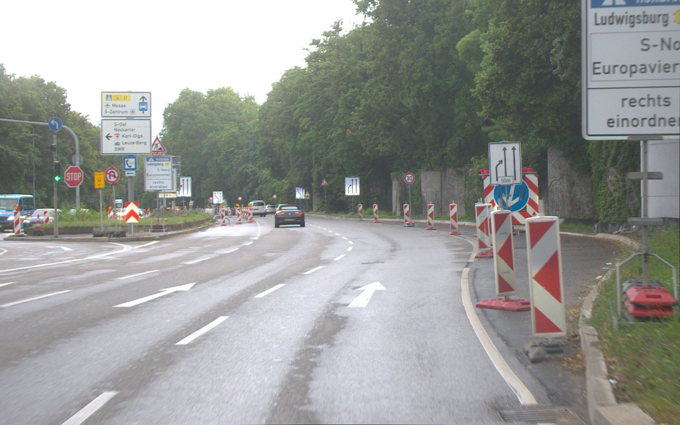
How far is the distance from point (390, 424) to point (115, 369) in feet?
11.0

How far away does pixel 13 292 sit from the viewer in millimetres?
18635

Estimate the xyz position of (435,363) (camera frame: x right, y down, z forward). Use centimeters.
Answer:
(85, 134, 1055)

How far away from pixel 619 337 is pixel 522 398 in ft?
6.45

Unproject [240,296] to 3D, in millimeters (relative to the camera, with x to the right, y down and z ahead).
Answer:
(-1438, 1291, 17891)

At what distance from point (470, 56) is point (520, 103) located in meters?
24.7

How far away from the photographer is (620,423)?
23.8 ft

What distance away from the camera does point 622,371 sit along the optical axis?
29.2ft

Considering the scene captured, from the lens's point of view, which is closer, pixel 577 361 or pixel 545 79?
pixel 577 361

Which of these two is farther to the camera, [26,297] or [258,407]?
[26,297]

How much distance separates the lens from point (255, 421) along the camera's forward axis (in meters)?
7.98

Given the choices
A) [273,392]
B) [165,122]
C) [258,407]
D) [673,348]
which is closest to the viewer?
[258,407]

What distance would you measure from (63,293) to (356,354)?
27.8 feet

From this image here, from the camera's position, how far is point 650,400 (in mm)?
7694

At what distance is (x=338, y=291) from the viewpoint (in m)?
18.6

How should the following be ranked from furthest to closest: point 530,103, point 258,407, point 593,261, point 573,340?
point 530,103
point 593,261
point 573,340
point 258,407

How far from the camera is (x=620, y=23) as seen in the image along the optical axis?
40.0ft

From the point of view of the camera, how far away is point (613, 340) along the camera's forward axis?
10.3 metres

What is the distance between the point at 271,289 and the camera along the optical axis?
19.3 metres

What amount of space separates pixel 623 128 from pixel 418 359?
3335mm

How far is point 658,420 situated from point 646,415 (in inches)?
5.4

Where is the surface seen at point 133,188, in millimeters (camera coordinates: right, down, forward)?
(-7521, -726, 44727)

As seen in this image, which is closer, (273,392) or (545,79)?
(273,392)
